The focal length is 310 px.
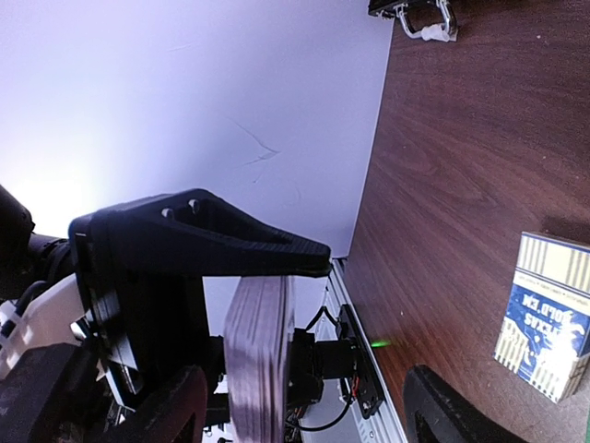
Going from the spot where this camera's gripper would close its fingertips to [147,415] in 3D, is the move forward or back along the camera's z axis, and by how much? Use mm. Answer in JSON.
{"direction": "back", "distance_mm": 31}

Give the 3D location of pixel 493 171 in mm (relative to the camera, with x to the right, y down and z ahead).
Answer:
(156, -39, 216)

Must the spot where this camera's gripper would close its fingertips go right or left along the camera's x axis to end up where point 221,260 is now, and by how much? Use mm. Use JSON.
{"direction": "left", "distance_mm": 28}

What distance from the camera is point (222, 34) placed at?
1.341 ft

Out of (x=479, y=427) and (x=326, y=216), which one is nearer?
(x=479, y=427)

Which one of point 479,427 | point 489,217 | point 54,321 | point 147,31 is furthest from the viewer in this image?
point 147,31

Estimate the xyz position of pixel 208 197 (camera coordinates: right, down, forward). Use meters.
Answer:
(-0.043, -0.010, 0.143)

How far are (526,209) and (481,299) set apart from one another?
0.084 m

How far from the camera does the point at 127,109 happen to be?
0.445 meters

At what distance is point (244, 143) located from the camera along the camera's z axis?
49.5cm

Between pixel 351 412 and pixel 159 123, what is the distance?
0.577 metres

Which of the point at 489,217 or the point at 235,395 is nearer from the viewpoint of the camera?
the point at 235,395

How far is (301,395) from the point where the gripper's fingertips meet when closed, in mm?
46

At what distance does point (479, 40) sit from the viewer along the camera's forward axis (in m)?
0.217

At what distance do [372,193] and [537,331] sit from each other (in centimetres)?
33.7

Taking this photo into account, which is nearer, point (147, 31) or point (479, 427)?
point (479, 427)

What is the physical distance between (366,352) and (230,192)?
1.124 feet

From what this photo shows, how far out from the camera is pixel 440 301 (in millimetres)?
280

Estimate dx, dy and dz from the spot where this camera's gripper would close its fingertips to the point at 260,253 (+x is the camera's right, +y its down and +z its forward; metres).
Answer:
(-0.015, -0.043, 0.015)

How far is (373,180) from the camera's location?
45.8 centimetres

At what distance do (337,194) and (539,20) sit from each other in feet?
1.380

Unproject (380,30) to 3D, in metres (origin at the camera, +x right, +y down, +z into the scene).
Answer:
(0.123, -0.288, 0.409)

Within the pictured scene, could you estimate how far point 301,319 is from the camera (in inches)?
26.27

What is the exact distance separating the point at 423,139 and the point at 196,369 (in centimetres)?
31.8

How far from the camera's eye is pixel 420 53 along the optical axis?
319mm

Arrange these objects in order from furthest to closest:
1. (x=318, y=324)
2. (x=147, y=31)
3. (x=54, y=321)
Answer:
(x=318, y=324), (x=147, y=31), (x=54, y=321)

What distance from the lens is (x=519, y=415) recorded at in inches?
6.11
